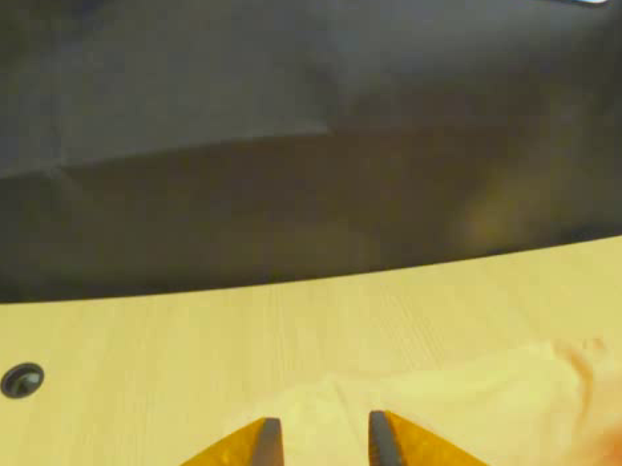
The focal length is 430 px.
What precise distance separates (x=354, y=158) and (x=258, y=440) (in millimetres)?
372

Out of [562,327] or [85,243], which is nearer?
[562,327]

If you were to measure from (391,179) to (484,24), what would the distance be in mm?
240

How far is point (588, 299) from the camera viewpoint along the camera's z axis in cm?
40.9

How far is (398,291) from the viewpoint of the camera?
0.455 metres

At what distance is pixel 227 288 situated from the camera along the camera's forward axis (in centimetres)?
47.5

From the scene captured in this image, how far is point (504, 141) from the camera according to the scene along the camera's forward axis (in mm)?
457

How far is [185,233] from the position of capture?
0.464 meters

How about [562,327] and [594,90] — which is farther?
[594,90]

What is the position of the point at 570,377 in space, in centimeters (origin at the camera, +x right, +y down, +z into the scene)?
(22.7, 14.3, 30.1)

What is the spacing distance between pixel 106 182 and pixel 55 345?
0.699 feet

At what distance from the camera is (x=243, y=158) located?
43.7 cm

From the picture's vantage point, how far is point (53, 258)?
45.8 centimetres

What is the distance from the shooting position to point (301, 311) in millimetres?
434

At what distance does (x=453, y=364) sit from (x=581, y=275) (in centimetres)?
24.5

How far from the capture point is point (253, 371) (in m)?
0.360

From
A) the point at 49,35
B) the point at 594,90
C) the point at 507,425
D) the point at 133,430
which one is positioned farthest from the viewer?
the point at 594,90

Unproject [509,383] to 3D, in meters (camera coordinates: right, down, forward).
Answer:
(0.166, 0.142, 0.307)

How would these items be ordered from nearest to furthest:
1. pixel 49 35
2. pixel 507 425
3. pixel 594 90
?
pixel 507 425 < pixel 49 35 < pixel 594 90

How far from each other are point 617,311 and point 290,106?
445 millimetres

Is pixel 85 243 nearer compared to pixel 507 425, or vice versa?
pixel 507 425

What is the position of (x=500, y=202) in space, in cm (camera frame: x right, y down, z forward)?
(23.5, -4.4, 48.9)

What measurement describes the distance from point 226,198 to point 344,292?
6.84 inches
